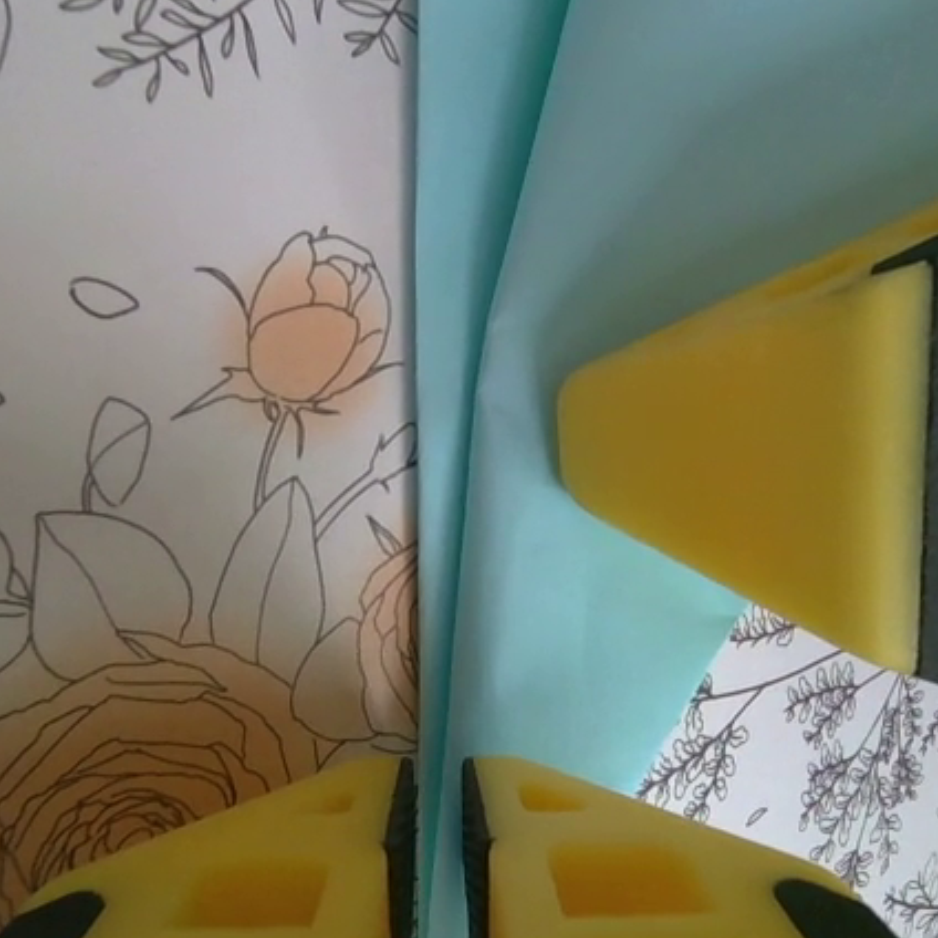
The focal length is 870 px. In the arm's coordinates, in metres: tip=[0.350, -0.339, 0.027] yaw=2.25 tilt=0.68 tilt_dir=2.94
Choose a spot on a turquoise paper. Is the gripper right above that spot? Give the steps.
Turquoise paper: at (757, 100)
Spot straight below the gripper: (403, 769)
Error right in the picture ~ 0.037 m
Error up in the picture ~ 0.077 m
Picture right, in the arm's axes = (cos(yaw), sin(yaw)) = (cos(2.25), sin(2.25)) = (-0.628, 0.778)
Picture up, in the arm's axes = (-sin(yaw), cos(yaw)) = (-0.778, -0.628)
Move = error right * picture right + error up * picture up = 0.037 * (-0.628, 0.778) + 0.077 * (-0.778, -0.628) = (-0.083, -0.020) m
New position = tip + move = (0.350, -0.339) + (-0.083, -0.020) = (0.267, -0.359) m
Distance to move = sqrt((-0.083)**2 + (-0.020)**2) = 0.085 m
Lined up (within 0.02 m)? 0.085 >= 0.02, so no
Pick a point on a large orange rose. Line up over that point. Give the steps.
Large orange rose: at (138, 751)
Spot straight below the gripper: (403, 769)
Error right in the picture ~ -0.029 m
Error up in the picture ~ 0.008 m
Picture right, in the arm's axes = (cos(yaw), sin(yaw)) = (cos(2.25), sin(2.25)) = (-0.628, 0.778)
Picture up, in the arm's axes = (-sin(yaw), cos(yaw)) = (-0.778, -0.628)
Move = error right * picture right + error up * picture up = -0.029 * (-0.628, 0.778) + 0.008 * (-0.778, -0.628) = (0.012, -0.028) m
New position = tip + move = (0.350, -0.339) + (0.012, -0.028) = (0.362, -0.367) m
Distance to move = sqrt(0.012**2 + (-0.028)**2) = 0.030 m
Lined up to begin with (within 0.02 m)? 0.030 >= 0.02, so no
